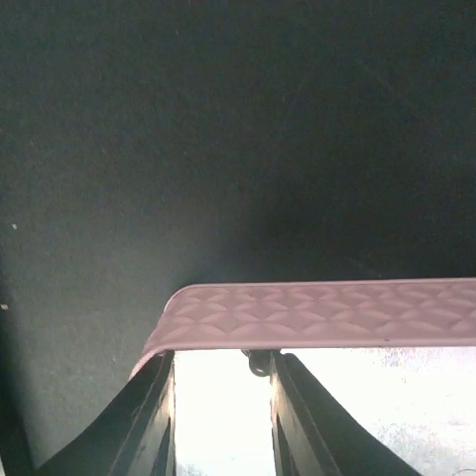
**Question:** Is the pink tin at (344, 312) still farther away than 0.029 m along the line the tool tip is pointing? Reply YES or NO.
**Answer:** NO

**Question:** To get the tool pointing straight at the pink tin at (344, 312), which way do I go and by how much? [m] Roughly is fine.
**Answer:** 0.03 m to the right; 0.01 m up

